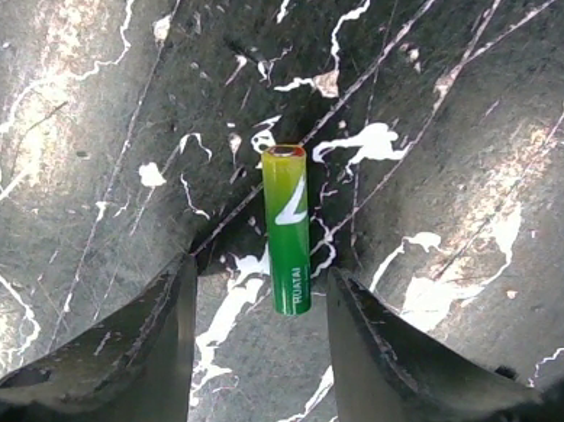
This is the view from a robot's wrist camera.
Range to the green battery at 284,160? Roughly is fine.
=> 0.13 metres
